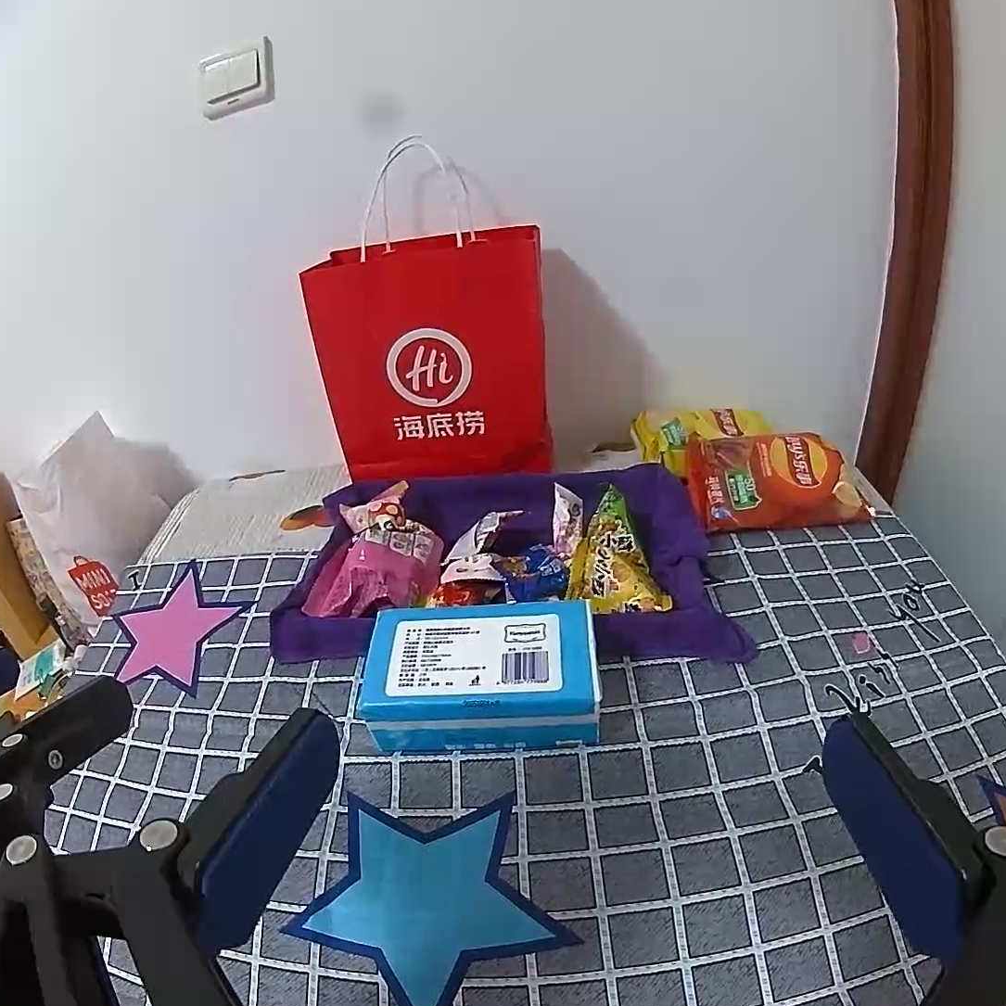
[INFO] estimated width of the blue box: 98 mm
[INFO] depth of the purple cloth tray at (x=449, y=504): 580 mm
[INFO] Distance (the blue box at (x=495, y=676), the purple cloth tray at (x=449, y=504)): 273 mm
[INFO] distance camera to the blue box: 354 mm
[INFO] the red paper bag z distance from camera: 497 mm
